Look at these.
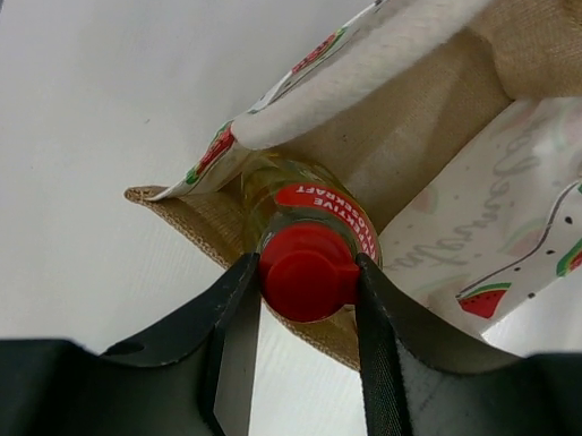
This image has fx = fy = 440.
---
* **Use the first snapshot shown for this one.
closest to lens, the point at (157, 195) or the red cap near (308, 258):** The red cap near (308, 258)
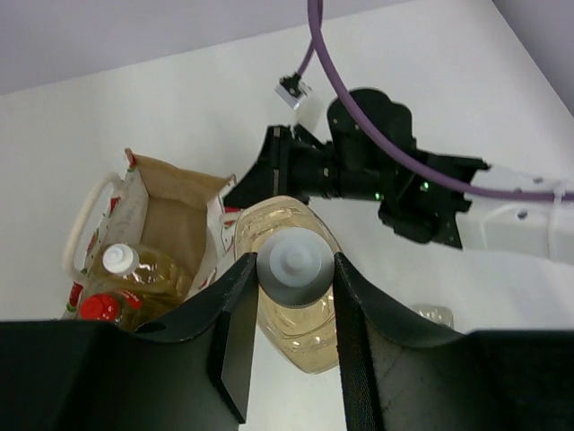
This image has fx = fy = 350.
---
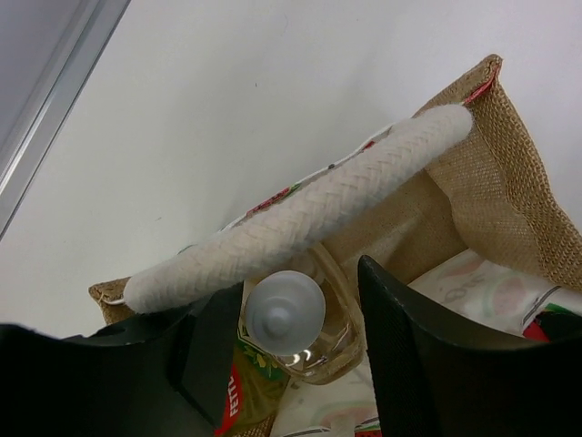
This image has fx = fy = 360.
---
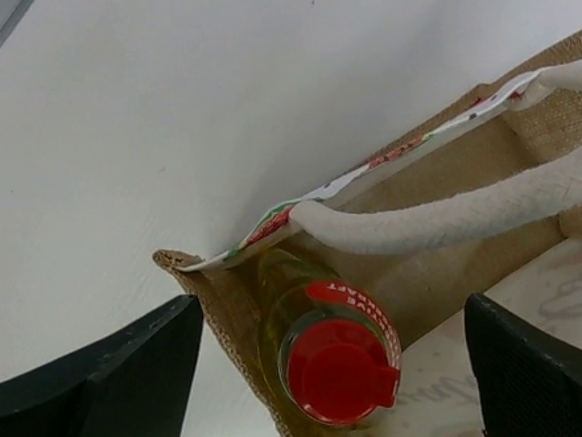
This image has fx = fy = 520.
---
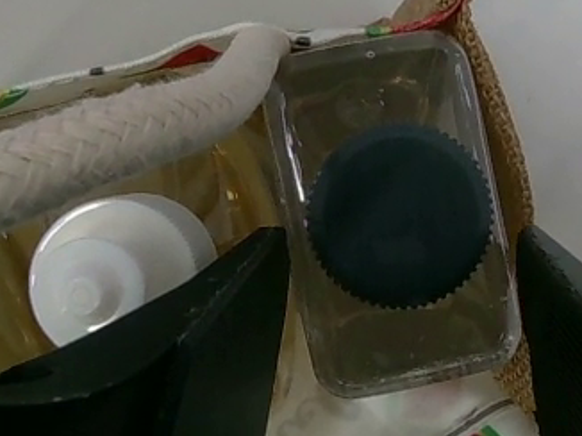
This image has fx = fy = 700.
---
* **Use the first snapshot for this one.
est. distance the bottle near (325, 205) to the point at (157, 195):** 3 inches
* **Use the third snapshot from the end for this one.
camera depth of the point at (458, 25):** 12 inches
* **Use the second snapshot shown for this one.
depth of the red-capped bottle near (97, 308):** 13 inches
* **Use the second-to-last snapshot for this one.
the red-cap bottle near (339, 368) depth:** 6 inches
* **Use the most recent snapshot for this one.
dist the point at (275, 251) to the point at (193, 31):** 8 inches
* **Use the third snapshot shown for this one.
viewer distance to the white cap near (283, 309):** 5 inches
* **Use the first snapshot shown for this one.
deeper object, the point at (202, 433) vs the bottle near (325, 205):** The bottle near (325, 205)
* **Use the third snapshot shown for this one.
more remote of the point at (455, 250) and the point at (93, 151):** The point at (93, 151)
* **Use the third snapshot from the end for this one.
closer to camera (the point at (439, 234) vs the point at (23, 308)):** The point at (439, 234)
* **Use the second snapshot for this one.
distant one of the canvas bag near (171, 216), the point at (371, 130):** The canvas bag near (171, 216)
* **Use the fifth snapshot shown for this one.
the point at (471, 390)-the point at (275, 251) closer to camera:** The point at (275, 251)
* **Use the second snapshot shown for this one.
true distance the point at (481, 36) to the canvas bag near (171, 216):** 29 inches
